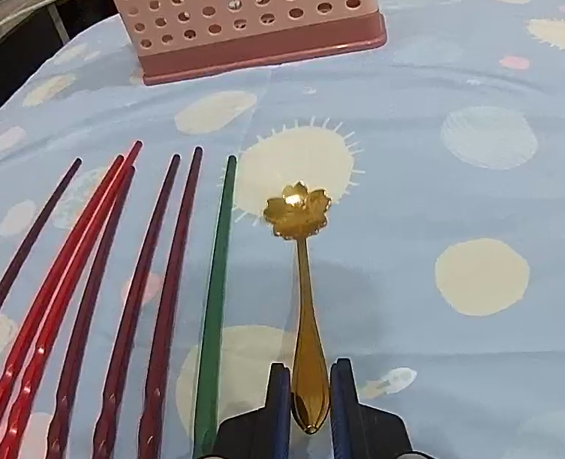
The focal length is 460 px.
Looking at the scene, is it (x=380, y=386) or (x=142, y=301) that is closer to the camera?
(x=380, y=386)

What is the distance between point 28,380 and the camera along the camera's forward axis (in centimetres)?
17.3

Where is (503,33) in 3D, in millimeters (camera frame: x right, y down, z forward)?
(154, -143, 283)

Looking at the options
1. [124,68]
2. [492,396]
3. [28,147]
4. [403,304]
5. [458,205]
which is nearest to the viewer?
[492,396]

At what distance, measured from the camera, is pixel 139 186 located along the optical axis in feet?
0.807

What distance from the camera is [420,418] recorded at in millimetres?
131

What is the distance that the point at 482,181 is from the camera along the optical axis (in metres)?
0.189

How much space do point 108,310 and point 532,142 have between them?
0.211 m

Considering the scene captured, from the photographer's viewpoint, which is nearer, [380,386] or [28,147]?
[380,386]

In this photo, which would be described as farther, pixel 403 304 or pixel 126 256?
pixel 126 256

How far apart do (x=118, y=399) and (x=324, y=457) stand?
80 millimetres

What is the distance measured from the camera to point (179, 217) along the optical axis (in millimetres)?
219

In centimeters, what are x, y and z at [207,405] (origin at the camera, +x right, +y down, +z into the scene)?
(-2.6, 6.0, 15.0)

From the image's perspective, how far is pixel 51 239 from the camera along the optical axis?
0.237 metres

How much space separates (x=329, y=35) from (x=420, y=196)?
160 millimetres

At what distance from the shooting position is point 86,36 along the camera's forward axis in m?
0.510

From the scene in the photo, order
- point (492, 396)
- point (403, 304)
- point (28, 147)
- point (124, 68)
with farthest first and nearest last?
point (124, 68), point (28, 147), point (403, 304), point (492, 396)

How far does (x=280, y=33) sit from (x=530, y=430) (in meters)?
0.277

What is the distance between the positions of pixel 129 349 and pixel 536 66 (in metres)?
0.273

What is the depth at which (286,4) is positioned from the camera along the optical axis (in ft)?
0.927

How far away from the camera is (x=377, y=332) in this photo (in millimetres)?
155

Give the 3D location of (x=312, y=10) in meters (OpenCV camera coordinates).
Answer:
(0.018, -0.146, 0.285)

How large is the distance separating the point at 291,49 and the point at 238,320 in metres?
0.209
